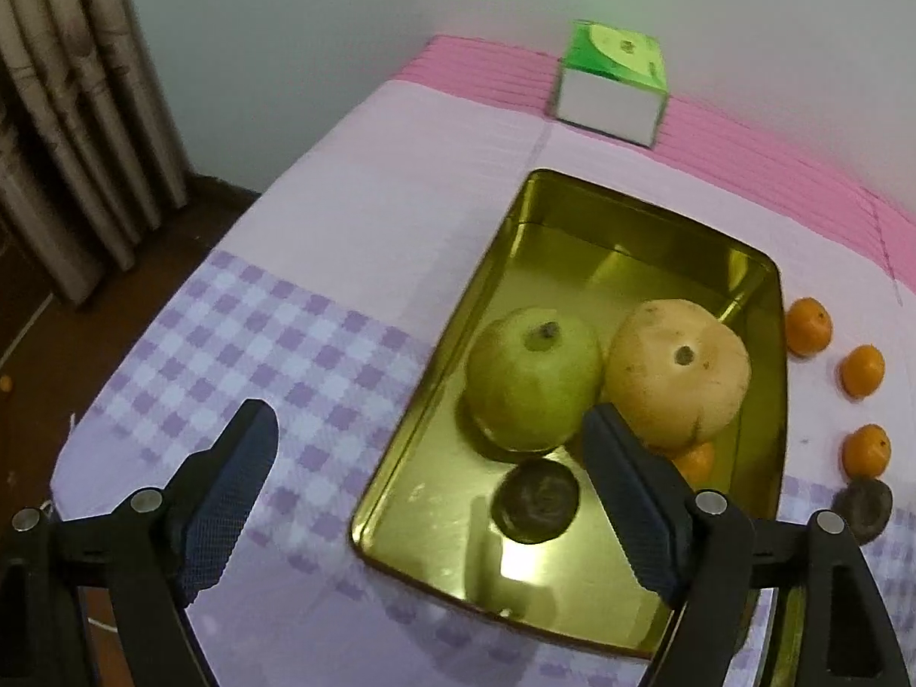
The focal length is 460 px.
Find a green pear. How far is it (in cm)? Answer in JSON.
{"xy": [531, 364], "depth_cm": 18.0}
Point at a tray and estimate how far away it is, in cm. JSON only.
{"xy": [581, 248], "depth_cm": 29.6}
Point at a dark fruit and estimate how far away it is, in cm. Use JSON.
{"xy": [535, 503], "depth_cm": 17.8}
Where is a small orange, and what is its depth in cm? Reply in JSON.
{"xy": [807, 323], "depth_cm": 22.8}
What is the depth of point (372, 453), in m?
0.22
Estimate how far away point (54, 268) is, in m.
0.74
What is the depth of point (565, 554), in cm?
18.3
